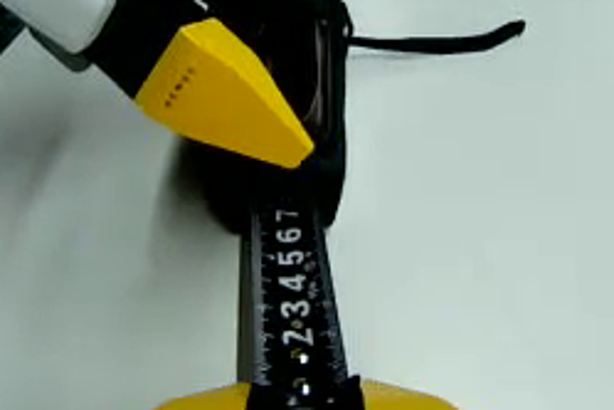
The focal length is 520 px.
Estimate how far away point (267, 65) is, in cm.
15.7
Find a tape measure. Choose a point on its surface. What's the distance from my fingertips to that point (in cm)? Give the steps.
Where the fingertips would meet: pixel (324, 377), depth ≈ 12.5 cm
Tape measure: pixel (292, 337), depth ≈ 12.6 cm
Forward = object depth - fingertip depth = 12.6 - 12.5 = 0.1 cm
Right of the fingertips ≈ -0.8 cm
Down from the fingertips ≈ -1.1 cm
Total distance = √(forward² + right² + down²) = √(0.1² + (-0.8)² + (-1.1)²) = 1.4 cm
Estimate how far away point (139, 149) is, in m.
0.22
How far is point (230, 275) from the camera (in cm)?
16.4
